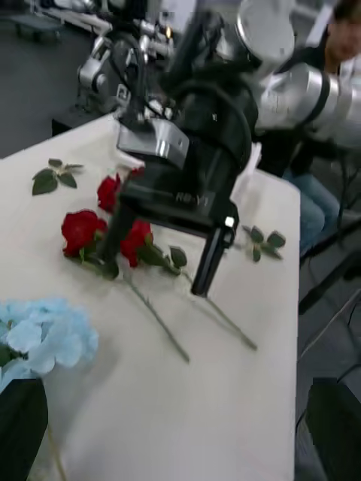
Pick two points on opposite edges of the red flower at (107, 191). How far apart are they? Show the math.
True size: about 7.0 cm
Edges: (103, 208), (112, 177)
Size in the image = sqrt((112 - 103)^2 + (208 - 177)^2) = 32 px
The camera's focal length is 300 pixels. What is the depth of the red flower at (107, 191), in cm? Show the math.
Depth = focal length * true size / size in the image = 300 * 7.0 / 32 = 65.6 cm
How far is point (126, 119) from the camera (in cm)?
20.5
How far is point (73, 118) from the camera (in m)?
2.381
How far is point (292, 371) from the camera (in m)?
0.467
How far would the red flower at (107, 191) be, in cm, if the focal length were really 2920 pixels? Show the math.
Depth = focal length * true size / size in the image = 2920 * 7.0 / 32 = 638.8 cm
